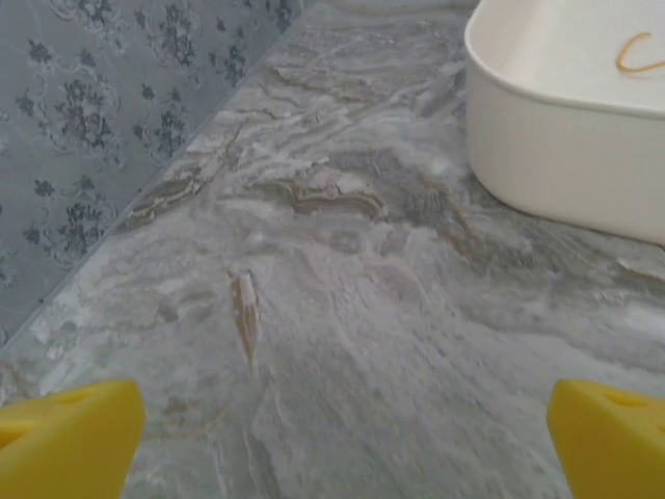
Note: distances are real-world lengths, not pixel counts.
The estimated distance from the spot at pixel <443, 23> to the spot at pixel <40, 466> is 15 in.
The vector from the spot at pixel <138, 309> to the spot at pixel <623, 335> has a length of 9 in.
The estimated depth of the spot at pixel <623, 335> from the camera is 6 in.
